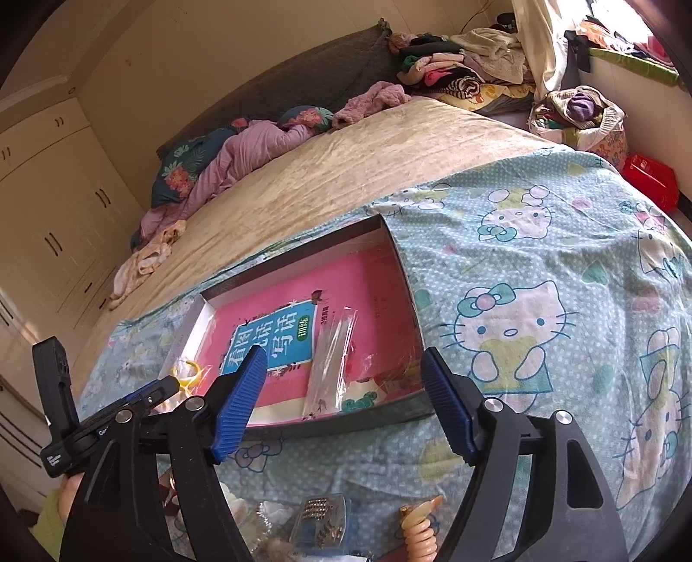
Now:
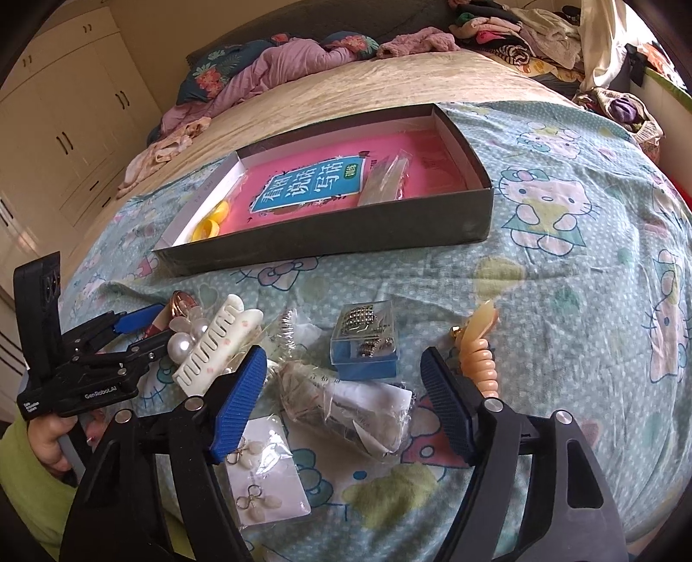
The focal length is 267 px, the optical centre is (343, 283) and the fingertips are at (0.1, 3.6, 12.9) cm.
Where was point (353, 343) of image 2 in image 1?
[316, 522]
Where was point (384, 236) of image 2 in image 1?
[336, 422]
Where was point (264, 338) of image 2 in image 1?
[247, 522]
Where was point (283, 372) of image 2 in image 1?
[266, 548]
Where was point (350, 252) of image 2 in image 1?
[309, 436]
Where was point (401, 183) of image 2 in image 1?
[344, 363]
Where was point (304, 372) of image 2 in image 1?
[281, 547]
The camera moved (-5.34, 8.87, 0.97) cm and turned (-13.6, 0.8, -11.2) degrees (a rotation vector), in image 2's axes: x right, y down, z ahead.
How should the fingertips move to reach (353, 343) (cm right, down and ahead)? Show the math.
Match in image 1: (316, 522)
Lens distortion: too large to triangulate
Depth by eye ≈ 12.9 cm
Right of the camera = (x - centre x) * depth / focal length = (353 - 343) * 12.9 / 267 = 0.5 cm
Down from the camera = (y - centre y) * depth / focal length = (343 - 283) * 12.9 / 267 = 2.9 cm
Offset = (right, down, depth) - fingertips = (0.5, 2.9, 12.9) - (0.1, 3.6, 12.9) = (0.4, -0.7, 0.0) cm
Between the fingers? yes
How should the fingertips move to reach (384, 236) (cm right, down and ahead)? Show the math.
Match in image 1: (336, 422)
Lens distortion: too large to triangulate
Depth by eye ≈ 17.4 cm
Right of the camera = (x - centre x) * depth / focal length = (384 - 343) * 17.4 / 267 = 2.7 cm
Down from the camera = (y - centre y) * depth / focal length = (236 - 283) * 17.4 / 267 = -3.1 cm
Offset = (right, down, depth) - fingertips = (2.7, -3.1, 17.4) - (0.1, 3.6, 12.9) = (2.6, -6.7, 4.5) cm
Between the fingers? no
